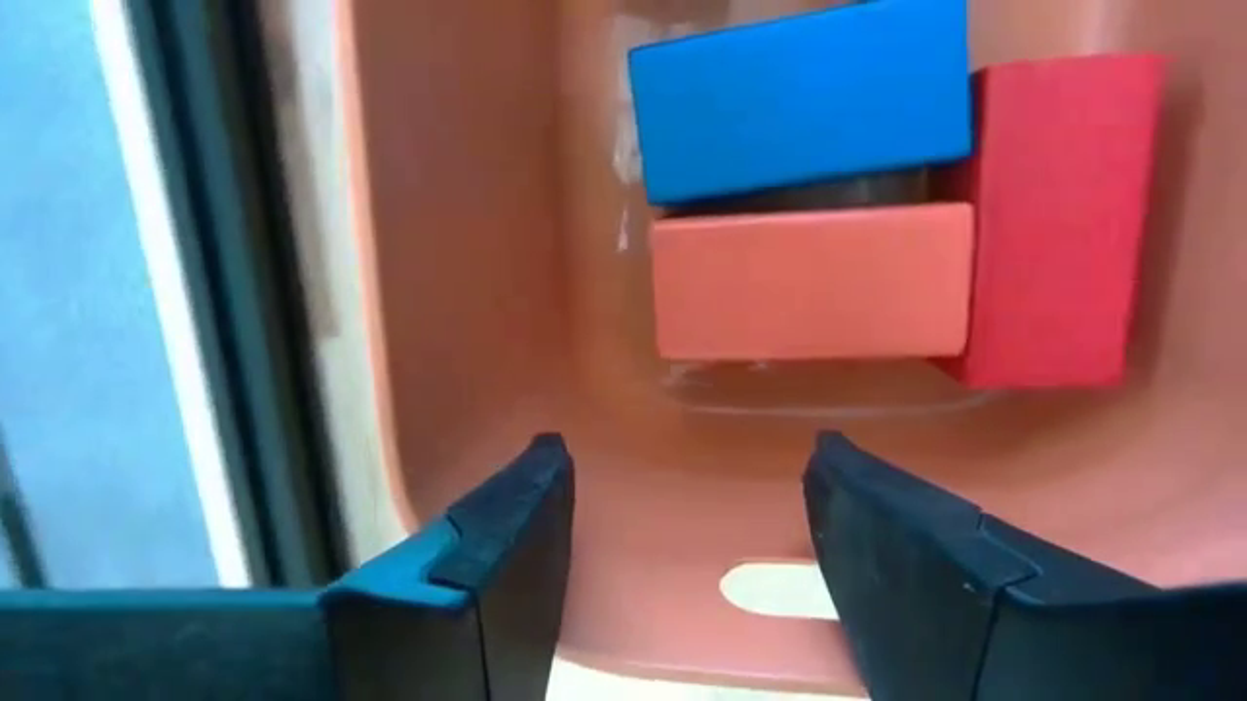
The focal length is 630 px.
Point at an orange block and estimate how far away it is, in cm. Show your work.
Location: (799, 285)
Edge pixels: (656, 295), (971, 278)
Size in the image = sqrt((971 - 656)^2 + (295 - 278)^2) = 315 px
True size ≈ 5.7 cm
Depth = focal length * true size / size in the image = 630 * 5.7 / 315 = 11.4 cm
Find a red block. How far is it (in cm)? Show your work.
Location: (1055, 178)
Edge pixels: (1016, 386), (1058, 60)
Size in the image = sqrt((1058 - 1016)^2 + (386 - 60)^2) = 329 px
True size ≈ 5.7 cm
Depth = focal length * true size / size in the image = 630 * 5.7 / 329 = 10.9 cm
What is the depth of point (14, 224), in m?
0.18
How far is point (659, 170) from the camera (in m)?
0.12
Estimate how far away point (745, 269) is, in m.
0.12
